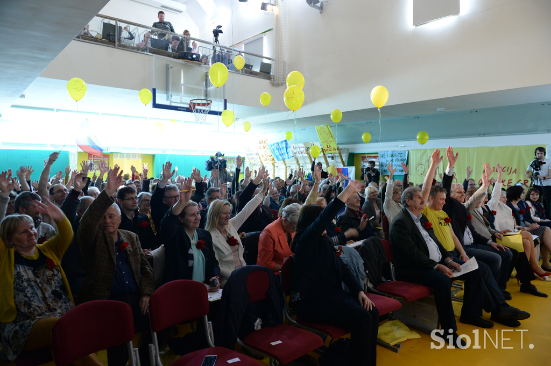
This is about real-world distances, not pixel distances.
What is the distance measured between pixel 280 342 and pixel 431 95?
7.25 metres

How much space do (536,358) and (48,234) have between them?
14.6 ft

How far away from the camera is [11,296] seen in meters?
2.06

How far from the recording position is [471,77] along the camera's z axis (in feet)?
23.7

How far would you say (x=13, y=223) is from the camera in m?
2.20

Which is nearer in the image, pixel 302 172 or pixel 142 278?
pixel 142 278

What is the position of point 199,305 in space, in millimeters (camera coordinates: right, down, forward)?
(-496, 806, 2305)

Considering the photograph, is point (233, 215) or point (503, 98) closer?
point (233, 215)

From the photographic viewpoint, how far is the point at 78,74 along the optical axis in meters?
7.44

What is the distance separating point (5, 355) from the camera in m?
2.03

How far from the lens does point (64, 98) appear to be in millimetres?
8797

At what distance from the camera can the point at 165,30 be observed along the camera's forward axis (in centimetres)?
870

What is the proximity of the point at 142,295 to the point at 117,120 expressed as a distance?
10.0 metres

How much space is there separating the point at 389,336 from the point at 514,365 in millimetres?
956

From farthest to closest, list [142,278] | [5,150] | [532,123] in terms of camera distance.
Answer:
[5,150], [532,123], [142,278]

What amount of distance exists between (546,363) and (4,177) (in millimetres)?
5067

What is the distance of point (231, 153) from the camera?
580 inches

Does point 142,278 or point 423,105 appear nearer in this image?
point 142,278

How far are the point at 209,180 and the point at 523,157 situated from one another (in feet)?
23.7

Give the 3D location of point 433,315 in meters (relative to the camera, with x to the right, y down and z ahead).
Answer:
(1.50, 1.26, 3.33)

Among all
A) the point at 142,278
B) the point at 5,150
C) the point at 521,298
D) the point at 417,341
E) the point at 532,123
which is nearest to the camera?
the point at 142,278

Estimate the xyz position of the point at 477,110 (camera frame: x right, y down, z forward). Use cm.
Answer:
(507, -181, 881)

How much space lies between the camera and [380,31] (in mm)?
8766
